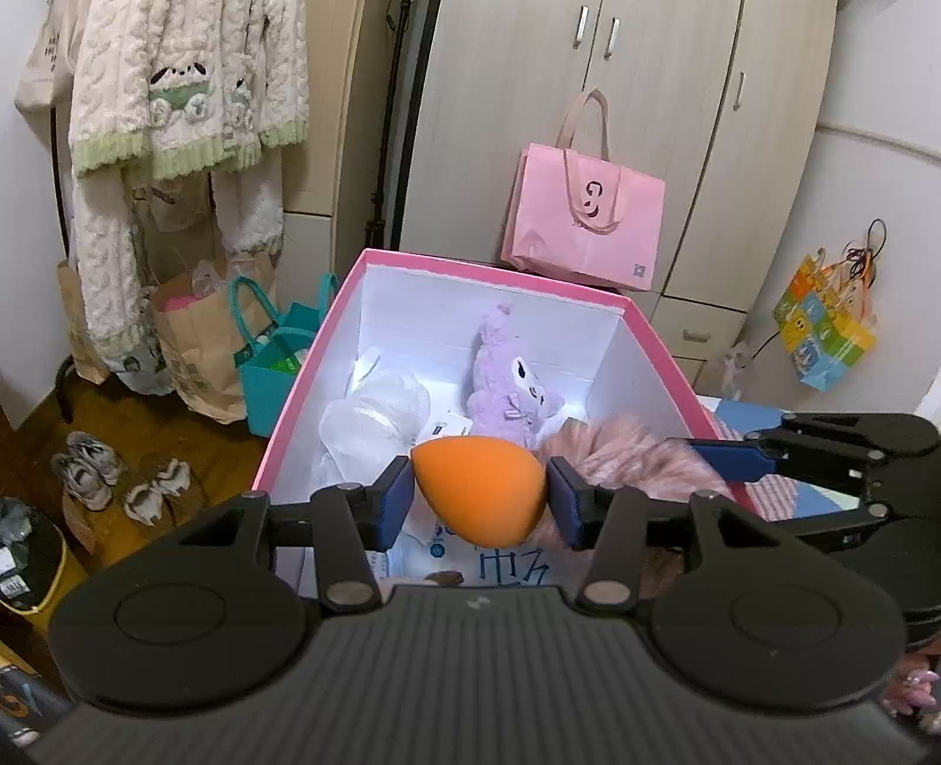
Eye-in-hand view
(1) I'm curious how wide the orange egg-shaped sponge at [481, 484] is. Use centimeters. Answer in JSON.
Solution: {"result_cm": 4.2}
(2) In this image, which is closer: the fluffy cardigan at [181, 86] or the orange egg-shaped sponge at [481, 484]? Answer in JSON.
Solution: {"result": "orange egg-shaped sponge"}
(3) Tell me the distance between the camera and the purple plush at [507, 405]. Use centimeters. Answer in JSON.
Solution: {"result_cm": 28.5}
